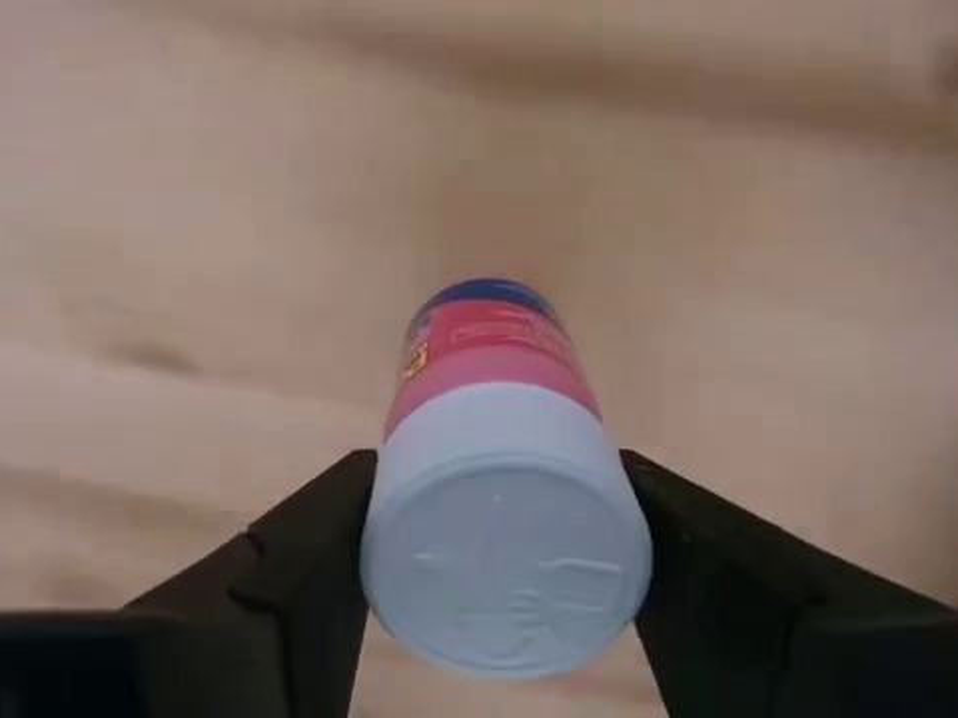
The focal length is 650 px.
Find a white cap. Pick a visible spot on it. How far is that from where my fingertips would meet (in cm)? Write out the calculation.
Where the fingertips would meet: pixel (502, 474), depth ≈ 10.9 cm
White cap: pixel (503, 523), depth ≈ 7.9 cm
Forward = object depth - fingertip depth = 7.9 - 10.9 = -3.0 cm
Right of the fingertips ≈ -0.3 cm
Down from the fingertips ≈ 0.1 cm
Distance = √(forward² + right² + down²) = √((-3.0)² + (-0.3)² + 0.1²) = 3.0 cm
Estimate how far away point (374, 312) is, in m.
0.167
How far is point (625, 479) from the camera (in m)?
0.083
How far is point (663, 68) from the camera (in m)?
0.139
